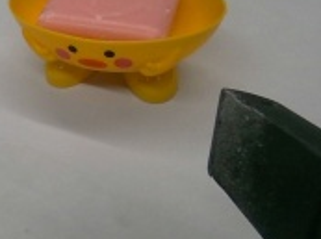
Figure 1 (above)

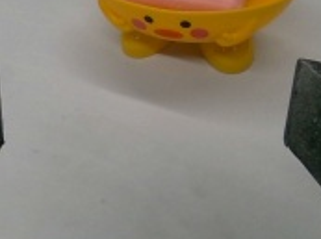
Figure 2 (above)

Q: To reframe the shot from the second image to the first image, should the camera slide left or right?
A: right
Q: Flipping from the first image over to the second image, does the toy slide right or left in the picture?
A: right
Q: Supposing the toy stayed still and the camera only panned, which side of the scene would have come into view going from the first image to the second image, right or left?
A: left
